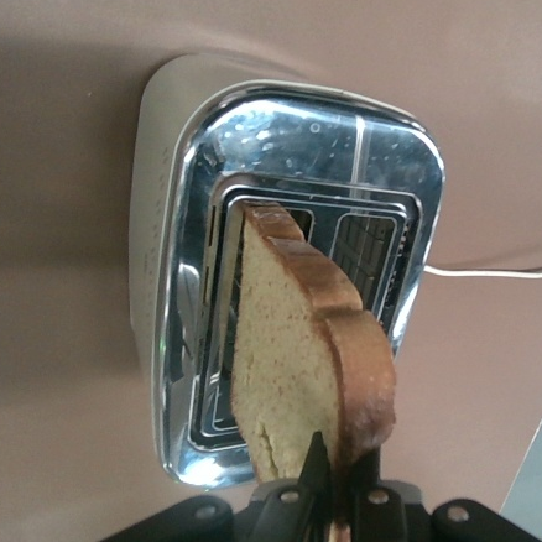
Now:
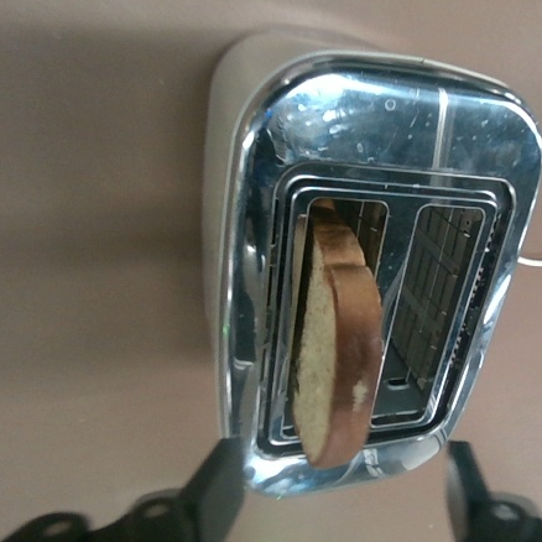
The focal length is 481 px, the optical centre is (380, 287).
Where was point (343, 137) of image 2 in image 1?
[274, 154]
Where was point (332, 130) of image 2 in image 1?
[264, 147]
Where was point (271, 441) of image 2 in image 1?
[203, 433]
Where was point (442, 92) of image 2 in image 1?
[359, 118]
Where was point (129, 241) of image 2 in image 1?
[49, 249]
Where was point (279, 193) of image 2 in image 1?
[216, 201]
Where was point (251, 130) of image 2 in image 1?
[192, 146]
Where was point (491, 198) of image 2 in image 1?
[402, 210]
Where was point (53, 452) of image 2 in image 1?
out of view
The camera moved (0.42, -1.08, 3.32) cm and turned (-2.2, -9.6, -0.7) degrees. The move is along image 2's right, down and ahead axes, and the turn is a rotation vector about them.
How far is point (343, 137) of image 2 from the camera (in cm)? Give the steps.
Match in image 1: (274, 154)
Lens distortion: small
With the camera's turn undone = (274, 154) rotated by (2.2, 9.6, 0.7) degrees = (357, 136)
Parallax in x = 357 - 343 = 14 px
Pixels from centre = 357 - 380 = -23 px
Depth = (focal length * move right - pixels from centre * move ahead) / parallax = (481 * 0.42 - (-23) * 3.32) / 14 = (202.02 - (-76.36)) / 14 = 278.38 / 14 = 19.9 cm
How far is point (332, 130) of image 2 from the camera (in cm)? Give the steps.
Match in image 1: (264, 147)
Lens distortion: small
With the camera's turn undone = (264, 147) rotated by (2.2, 9.6, 0.7) degrees = (348, 130)
Parallax in x = 348 - 332 = 16 px
Pixels from centre = 348 - 380 = -32 px
Depth = (focal length * move right - pixels from centre * move ahead) / parallax = (481 * 0.42 - (-32) * 3.32) / 16 = (202.02 - (-106.24)) / 16 = 308.26 / 16 = 19.3 cm
